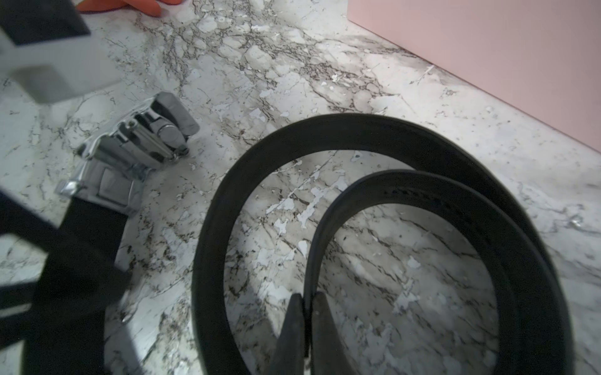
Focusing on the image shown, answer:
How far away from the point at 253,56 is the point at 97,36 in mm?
210

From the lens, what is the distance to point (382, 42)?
0.21 m

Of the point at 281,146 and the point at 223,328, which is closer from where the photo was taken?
the point at 223,328

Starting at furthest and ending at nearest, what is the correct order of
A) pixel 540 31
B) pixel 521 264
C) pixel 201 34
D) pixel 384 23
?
pixel 201 34 → pixel 384 23 → pixel 540 31 → pixel 521 264

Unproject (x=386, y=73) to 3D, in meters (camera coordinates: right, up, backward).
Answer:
(0.077, 0.096, -0.191)

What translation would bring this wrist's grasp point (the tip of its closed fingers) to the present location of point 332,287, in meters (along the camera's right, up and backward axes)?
(0.017, -0.004, -0.026)

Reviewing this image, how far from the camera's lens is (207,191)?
154 millimetres

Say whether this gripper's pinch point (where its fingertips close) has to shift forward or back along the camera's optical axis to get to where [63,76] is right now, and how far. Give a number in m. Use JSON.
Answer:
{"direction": "back", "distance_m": 0.021}

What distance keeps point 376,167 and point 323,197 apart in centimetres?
4.4

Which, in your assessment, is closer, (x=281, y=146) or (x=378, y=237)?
(x=378, y=237)

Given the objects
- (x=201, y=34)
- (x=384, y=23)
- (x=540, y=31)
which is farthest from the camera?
(x=201, y=34)

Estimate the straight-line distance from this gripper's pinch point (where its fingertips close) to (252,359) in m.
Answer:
0.04

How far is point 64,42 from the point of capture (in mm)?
73

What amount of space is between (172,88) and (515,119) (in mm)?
295

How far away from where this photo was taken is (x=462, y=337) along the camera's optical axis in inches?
4.20

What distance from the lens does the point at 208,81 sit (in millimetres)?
206

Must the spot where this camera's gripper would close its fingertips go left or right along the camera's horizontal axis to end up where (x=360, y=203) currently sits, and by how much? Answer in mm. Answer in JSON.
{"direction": "right", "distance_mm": 36}

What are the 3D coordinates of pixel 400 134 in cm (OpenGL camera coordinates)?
(6.6, 3.2, -14.1)

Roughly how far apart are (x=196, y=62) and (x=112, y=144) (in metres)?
0.13

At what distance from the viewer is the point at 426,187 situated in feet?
0.41

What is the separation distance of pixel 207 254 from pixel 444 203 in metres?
0.14

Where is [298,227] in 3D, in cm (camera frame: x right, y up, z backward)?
(-0.2, -2.5, -13.7)

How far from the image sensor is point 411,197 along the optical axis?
0.435 feet

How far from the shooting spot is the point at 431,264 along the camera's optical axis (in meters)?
0.12

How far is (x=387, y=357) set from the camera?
0.11 m

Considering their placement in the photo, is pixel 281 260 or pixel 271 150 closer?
pixel 281 260
